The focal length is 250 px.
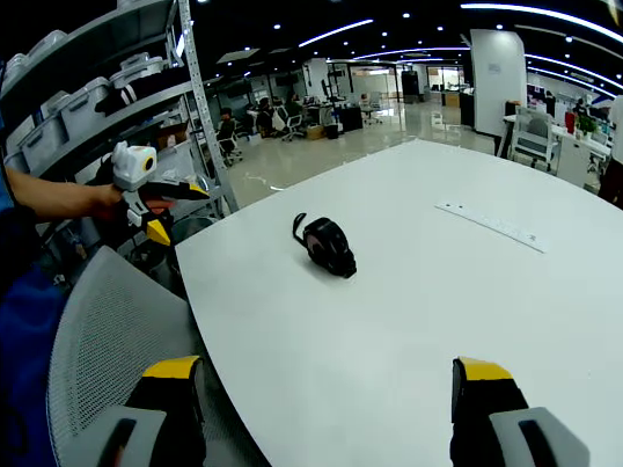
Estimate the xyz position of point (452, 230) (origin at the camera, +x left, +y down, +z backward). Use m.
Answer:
(-0.295, -0.010, -0.458)

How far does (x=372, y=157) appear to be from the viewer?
0.947m

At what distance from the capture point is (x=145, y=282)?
357 millimetres

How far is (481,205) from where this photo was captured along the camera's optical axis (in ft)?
1.683

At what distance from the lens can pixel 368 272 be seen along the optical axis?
408 millimetres

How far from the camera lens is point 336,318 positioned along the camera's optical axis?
1.125ft

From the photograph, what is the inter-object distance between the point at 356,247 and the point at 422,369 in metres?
0.271

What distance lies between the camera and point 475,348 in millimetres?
243

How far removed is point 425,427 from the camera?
0.600 ft

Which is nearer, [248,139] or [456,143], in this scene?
[456,143]

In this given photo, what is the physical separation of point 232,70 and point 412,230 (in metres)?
7.156

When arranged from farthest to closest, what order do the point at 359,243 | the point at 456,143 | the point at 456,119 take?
the point at 456,119 → the point at 456,143 → the point at 359,243

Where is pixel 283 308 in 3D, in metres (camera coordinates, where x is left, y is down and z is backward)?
(0.046, 0.120, -0.378)

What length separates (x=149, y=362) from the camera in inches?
8.98

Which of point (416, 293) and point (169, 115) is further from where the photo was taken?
point (169, 115)

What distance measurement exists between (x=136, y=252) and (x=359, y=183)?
1058mm

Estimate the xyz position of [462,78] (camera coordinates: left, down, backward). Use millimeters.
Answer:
(-3884, -4140, -4578)

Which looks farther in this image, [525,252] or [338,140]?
[338,140]

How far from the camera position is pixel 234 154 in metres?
4.964

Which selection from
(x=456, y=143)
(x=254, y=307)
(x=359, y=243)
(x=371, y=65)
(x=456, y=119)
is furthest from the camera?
(x=371, y=65)

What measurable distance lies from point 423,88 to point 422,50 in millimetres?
1244

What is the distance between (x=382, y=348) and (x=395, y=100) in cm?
696.2

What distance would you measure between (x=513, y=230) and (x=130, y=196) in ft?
2.482
